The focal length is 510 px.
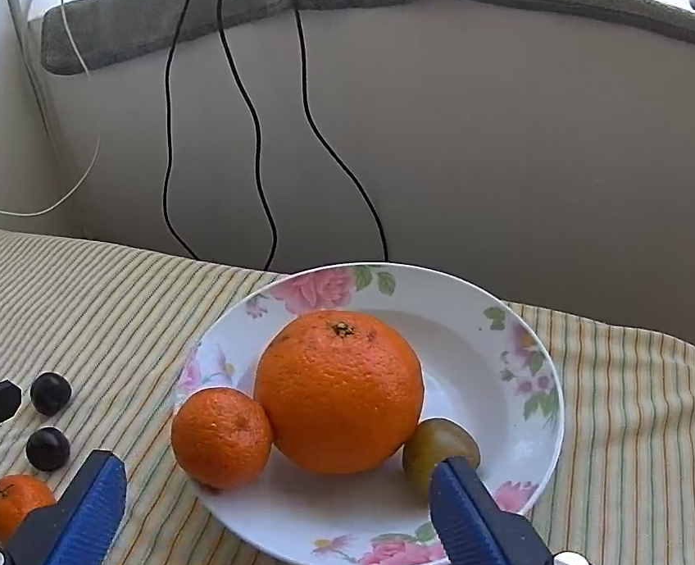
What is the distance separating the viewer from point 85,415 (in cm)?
24.5

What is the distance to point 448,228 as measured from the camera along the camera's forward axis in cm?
46.1

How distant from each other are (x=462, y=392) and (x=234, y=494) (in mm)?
123

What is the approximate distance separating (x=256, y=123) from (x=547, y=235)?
278mm

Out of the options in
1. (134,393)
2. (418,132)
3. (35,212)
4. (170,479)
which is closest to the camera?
(170,479)

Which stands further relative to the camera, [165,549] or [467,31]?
[467,31]

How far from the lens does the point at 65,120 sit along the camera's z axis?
1.663 feet

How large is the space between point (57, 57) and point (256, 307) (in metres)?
0.414

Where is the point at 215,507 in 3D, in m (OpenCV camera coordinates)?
(-0.048, 0.085, 0.172)

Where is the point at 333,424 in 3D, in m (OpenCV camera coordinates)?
(-0.005, 0.053, 0.184)

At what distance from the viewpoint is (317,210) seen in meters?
0.484

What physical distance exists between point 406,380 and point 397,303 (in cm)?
8.7

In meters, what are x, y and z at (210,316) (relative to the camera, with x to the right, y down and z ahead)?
(-0.086, 0.021, 0.308)

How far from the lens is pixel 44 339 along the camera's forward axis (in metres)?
0.291

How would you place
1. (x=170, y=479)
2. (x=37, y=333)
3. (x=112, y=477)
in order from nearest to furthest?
(x=112, y=477)
(x=170, y=479)
(x=37, y=333)

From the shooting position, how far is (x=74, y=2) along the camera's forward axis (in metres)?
0.422

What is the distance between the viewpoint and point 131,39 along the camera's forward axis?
424mm

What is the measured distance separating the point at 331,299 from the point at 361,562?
153 mm

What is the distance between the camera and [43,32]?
43.9 centimetres

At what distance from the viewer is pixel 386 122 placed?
41.6cm

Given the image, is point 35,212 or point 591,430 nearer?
point 591,430

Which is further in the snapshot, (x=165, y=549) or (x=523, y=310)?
(x=523, y=310)

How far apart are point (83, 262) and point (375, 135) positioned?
0.872 feet
